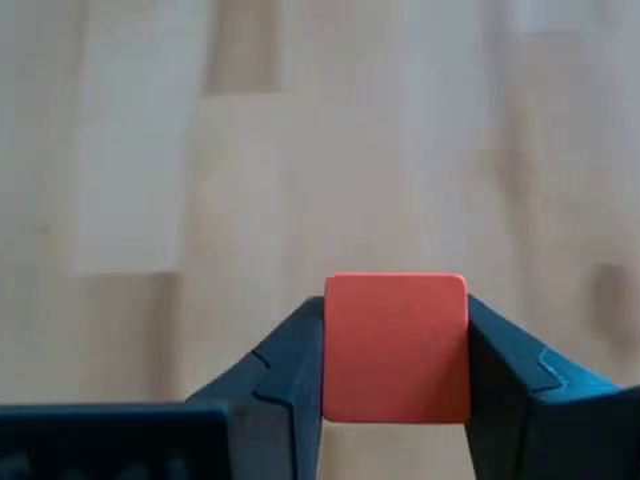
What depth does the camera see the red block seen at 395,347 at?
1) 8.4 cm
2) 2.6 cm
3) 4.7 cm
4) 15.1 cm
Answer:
1) 8.4 cm
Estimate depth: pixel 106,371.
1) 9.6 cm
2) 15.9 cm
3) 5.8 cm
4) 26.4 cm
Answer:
2) 15.9 cm
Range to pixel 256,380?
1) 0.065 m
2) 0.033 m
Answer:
1) 0.065 m
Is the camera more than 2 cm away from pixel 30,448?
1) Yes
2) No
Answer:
1) Yes
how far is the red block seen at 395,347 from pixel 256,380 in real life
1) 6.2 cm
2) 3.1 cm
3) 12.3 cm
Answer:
2) 3.1 cm
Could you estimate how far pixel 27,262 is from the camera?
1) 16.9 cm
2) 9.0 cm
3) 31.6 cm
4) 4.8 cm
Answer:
1) 16.9 cm
